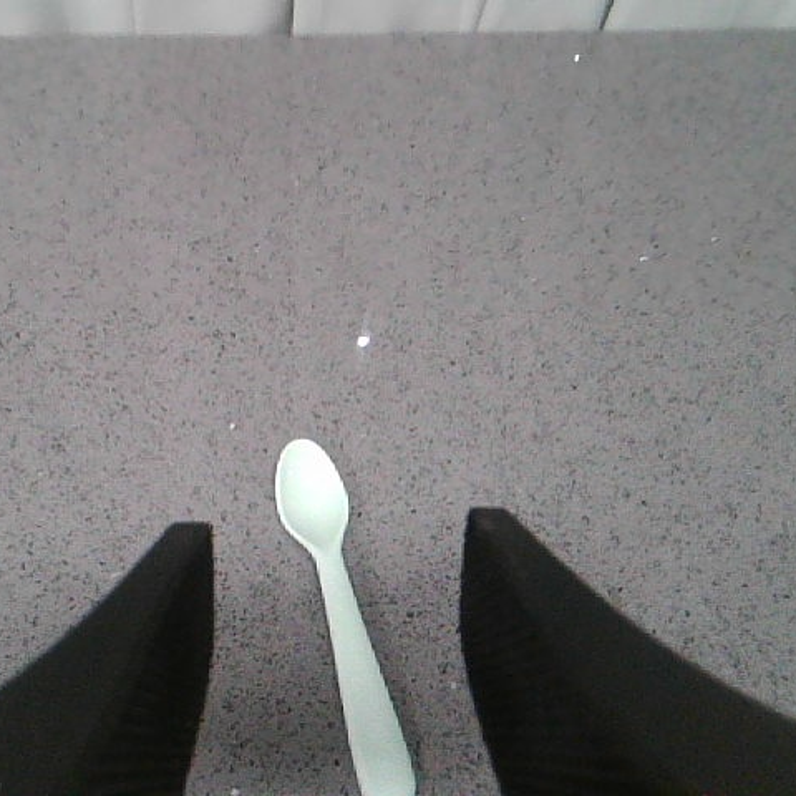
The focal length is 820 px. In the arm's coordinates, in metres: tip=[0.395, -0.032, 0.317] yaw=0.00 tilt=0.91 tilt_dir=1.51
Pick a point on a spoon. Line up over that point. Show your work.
Spoon: at (345, 637)
Spot straight below the gripper: (271, 735)
Gap right in the image: about 0.028 m
Gap up in the image: about 0.037 m
Image right, in the arm's axes = (cos(yaw), sin(yaw)) = (cos(0.00), sin(0.00)) = (1.000, 0.000)
Image up, in the arm's axes = (-sin(yaw), cos(yaw)) = (0.000, 1.000)
Move = gap right * image right + gap up * image up = 0.028 * (1.000, 0.000) + 0.037 * (0.000, 1.000) = (0.028, 0.037) m
New position = tip + move = (0.395, -0.032) + (0.028, 0.037) = (0.423, 0.005) m
Length of the move = sqrt(0.028^2 + 0.037^2) = 0.046 m
Already lined up (within 0.02 m)? 0.046 >= 0.02, so no
